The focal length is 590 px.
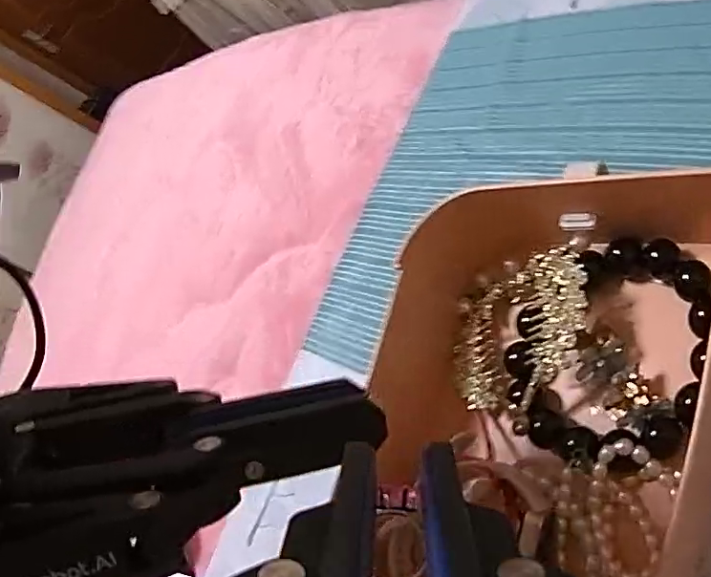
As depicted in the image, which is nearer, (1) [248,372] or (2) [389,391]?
(2) [389,391]

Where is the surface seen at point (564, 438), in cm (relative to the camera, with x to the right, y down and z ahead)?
(7.3, 5.2, 19.1)

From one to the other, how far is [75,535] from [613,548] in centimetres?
16.2

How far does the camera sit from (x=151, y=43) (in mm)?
2921

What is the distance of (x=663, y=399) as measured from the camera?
0.175m

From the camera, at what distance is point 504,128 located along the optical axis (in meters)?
0.295

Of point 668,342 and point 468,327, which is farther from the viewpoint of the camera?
point 468,327

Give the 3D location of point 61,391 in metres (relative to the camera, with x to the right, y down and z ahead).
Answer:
(-0.108, 0.036, 0.192)

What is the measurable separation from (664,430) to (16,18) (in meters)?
3.360

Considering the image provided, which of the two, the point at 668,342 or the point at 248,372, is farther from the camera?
the point at 248,372

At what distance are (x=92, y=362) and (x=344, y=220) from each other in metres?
0.638

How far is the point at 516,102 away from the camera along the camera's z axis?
0.970ft

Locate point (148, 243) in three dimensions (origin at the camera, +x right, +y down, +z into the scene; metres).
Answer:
(-0.362, -0.080, 0.978)

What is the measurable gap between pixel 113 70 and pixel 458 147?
3104 mm

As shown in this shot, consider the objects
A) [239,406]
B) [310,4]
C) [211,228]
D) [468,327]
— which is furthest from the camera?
[310,4]

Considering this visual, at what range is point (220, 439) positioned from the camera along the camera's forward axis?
0.146 metres

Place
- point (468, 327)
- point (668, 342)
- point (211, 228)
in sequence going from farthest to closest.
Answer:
point (211, 228)
point (468, 327)
point (668, 342)

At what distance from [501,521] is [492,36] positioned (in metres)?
0.316

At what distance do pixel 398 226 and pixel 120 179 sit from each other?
117.5 cm

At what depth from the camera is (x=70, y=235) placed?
4.978 feet

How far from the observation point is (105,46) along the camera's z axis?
279.4 centimetres

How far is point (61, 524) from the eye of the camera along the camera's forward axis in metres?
0.111

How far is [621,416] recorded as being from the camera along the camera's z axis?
0.179 m
